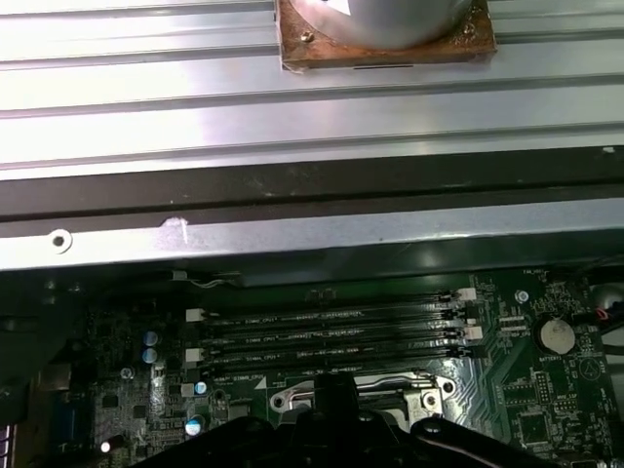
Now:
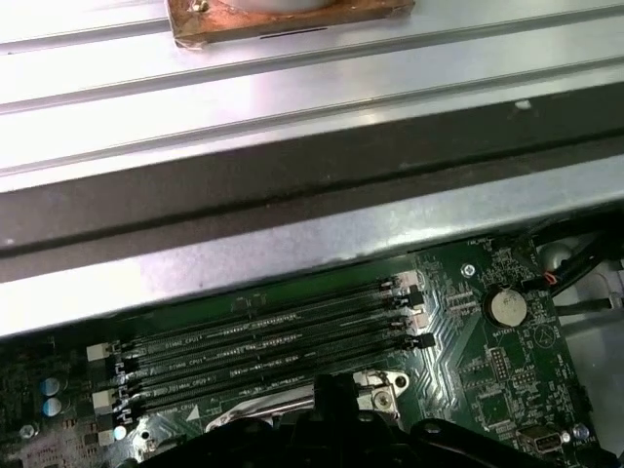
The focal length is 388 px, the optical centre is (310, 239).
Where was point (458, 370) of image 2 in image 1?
[503, 386]
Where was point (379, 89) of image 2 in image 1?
[455, 124]
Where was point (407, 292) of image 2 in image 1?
[464, 305]
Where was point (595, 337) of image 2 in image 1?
out of view
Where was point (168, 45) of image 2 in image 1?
[275, 67]
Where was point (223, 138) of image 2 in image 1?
[312, 151]
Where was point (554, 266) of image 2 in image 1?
[605, 306]
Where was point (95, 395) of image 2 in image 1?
[188, 350]
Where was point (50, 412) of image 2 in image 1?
[148, 360]
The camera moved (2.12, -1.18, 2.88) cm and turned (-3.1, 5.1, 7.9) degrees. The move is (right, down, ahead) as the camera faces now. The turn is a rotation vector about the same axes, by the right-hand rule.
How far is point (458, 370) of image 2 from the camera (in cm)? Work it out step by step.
In image 1: (503, 386)
Lens distortion: small
Corrected for the turn = (503, 386) rotated by (3.1, -5.1, -7.9) degrees = (475, 333)
Shift in y = 333 − 370 = -37 px
Pixels from centre = 333 − 239 = 94 px
Depth = (focal length × move down − pixels from centre × move ahead) ÷ shift = (388 × (-1.18) − 94 × 2.88) ÷ (-37) = (-457.84 − 270.72) ÷ (-37) = -728.56 ÷ (-37) = 19.7 cm
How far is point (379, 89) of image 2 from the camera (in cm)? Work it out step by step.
In image 1: (455, 124)
Lens distortion: small
Corrected for the turn = (455, 124) rotated by (3.1, -5.1, -7.9) degrees = (401, 88)
Shift in x = 401 − 379 = 22 px
Pixels from centre = 401 − 310 = 91 px
Depth = (focal length × move right − pixels from centre × move ahead) ÷ shift = (388 × 2.12 − 91 × 2.88) ÷ 22 = (822.56 − 262.08) ÷ 22 = 560.48 ÷ 22 = 25.5 cm
